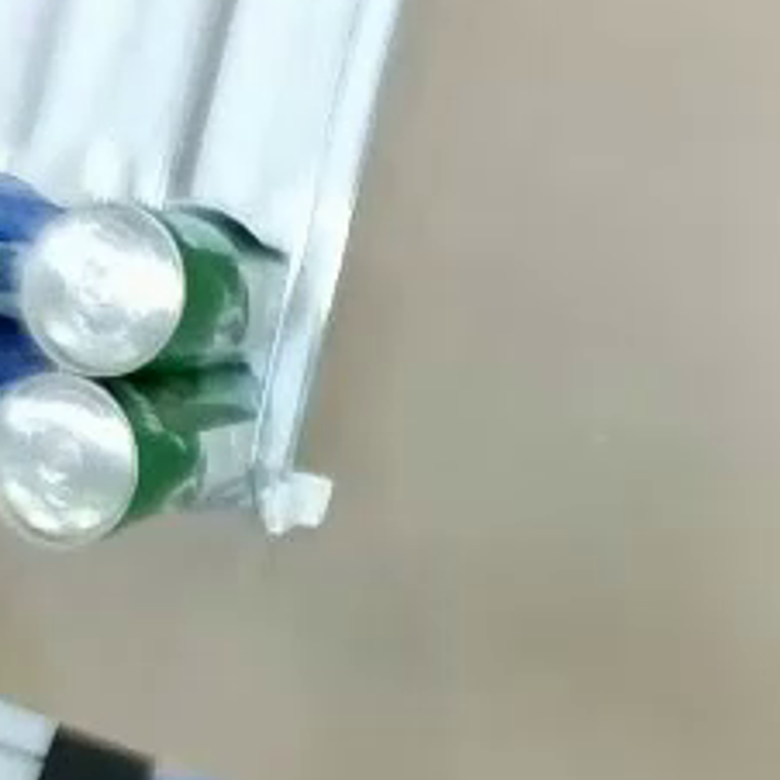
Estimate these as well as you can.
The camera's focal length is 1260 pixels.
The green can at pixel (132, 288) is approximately 4.6 centimeters in width.
